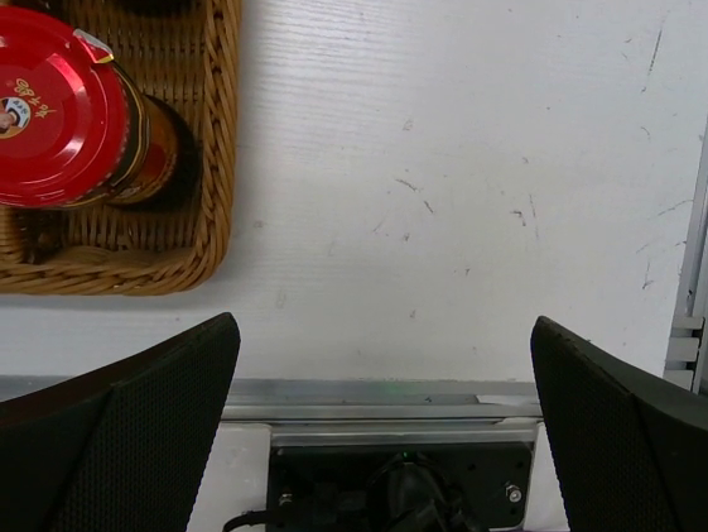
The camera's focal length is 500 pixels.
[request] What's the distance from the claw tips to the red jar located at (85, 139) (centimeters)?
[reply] About 12.2 centimeters.
